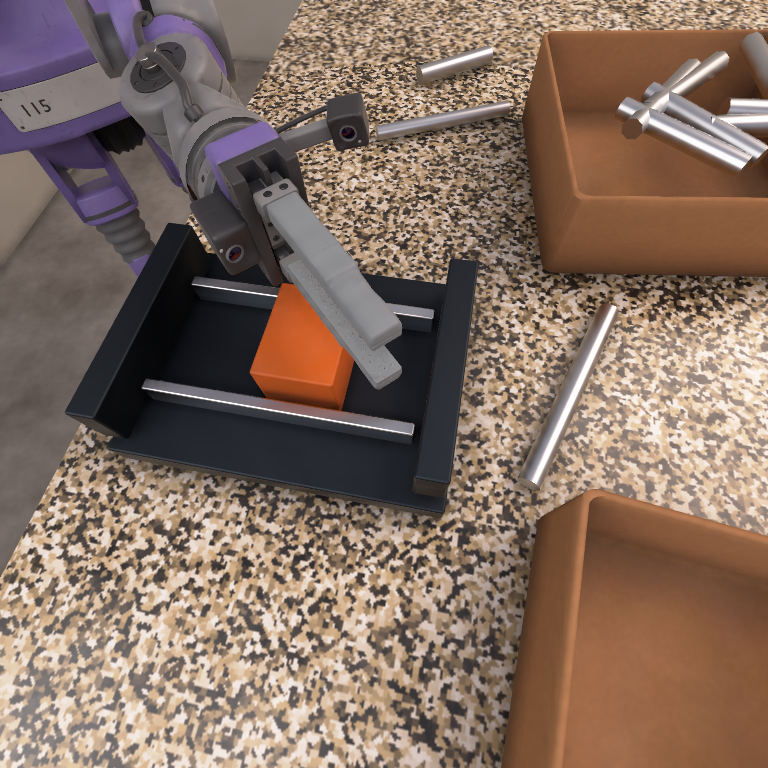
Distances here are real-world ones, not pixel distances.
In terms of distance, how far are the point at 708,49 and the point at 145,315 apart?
0.602m

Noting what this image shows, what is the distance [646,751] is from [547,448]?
0.610 feet

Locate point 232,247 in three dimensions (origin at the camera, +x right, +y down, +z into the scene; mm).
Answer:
(-86, -78, 249)

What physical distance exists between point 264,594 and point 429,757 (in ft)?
0.469

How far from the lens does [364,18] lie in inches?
25.01

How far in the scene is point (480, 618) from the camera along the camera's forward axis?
0.974 ft

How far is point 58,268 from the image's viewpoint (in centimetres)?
156.3

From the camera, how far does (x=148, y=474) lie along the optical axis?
13.71 inches

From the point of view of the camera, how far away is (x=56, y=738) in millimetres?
275

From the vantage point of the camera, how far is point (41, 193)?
1676mm

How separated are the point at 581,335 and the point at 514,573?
21.3cm

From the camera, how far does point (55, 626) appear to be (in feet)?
0.994

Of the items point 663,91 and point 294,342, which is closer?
point 294,342

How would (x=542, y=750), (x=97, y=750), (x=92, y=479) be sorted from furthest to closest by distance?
(x=92, y=479), (x=97, y=750), (x=542, y=750)

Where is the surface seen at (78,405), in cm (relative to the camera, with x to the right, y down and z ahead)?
(-21.0, 1.5, 30.1)

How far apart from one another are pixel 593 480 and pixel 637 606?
8.7cm

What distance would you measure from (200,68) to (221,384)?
21.5cm

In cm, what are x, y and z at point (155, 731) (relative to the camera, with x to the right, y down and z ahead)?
(-14.4, 21.9, 27.5)

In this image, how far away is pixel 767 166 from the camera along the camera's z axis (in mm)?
460

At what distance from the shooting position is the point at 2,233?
1556mm

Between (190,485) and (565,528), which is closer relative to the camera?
(565,528)

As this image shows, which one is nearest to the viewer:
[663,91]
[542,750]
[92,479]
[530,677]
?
[542,750]

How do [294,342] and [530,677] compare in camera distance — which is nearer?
[530,677]
